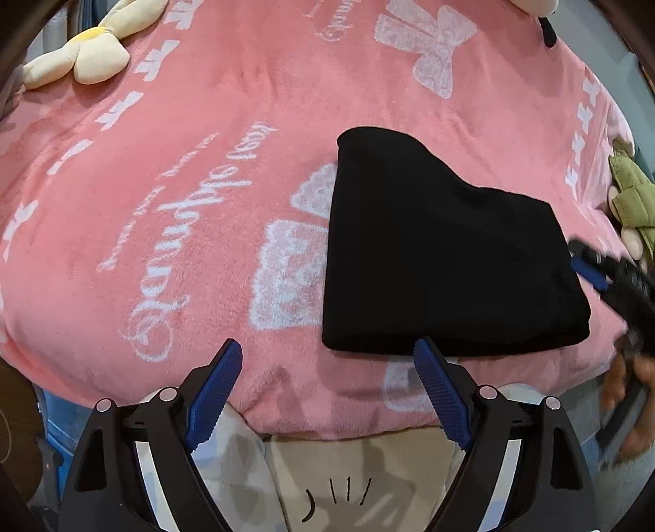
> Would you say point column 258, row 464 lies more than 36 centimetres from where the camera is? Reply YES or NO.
NO
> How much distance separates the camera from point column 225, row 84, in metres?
0.321 metres
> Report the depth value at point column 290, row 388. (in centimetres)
16.2 centimetres
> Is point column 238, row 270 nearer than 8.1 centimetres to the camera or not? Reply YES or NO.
NO
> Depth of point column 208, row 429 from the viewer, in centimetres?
6.9 centimetres
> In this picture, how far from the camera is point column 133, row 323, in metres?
0.151 metres
